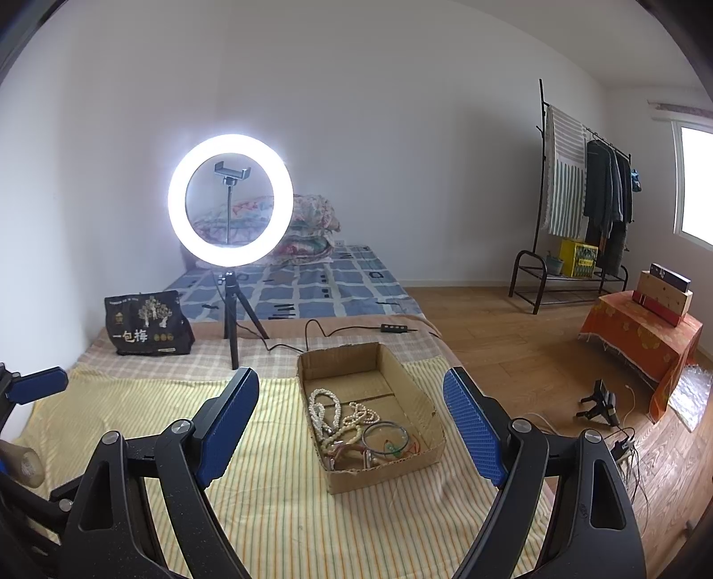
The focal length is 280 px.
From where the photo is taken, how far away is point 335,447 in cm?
35.5

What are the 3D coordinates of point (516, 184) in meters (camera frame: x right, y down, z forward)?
(1.278, -0.867, 1.718)

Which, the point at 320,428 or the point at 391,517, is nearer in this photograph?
the point at 391,517

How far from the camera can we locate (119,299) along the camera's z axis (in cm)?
49.0

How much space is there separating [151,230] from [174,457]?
1152mm

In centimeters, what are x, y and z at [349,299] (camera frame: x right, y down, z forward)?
(-0.5, 1.2, 92.9)

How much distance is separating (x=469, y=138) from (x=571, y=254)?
1.14 meters

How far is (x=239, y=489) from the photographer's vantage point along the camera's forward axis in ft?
0.90

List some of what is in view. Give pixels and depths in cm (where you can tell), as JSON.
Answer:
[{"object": "jewelry", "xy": [356, 427], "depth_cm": 39.0}, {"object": "ring light", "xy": [231, 199]}, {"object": "striped cloth", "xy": [285, 511], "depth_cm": 25.6}, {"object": "cardboard box", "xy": [424, 401], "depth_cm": 38.8}]

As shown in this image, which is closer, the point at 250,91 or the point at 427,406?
the point at 427,406

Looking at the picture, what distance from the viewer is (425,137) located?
155.5 centimetres

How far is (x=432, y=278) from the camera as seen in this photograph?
6.407 ft

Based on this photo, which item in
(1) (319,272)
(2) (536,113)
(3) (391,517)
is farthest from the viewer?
(2) (536,113)

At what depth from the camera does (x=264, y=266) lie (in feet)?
4.15

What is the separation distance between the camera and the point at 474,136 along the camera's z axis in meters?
1.56

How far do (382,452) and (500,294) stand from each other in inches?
75.05

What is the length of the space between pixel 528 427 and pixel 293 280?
3.531ft

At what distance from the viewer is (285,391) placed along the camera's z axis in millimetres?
474
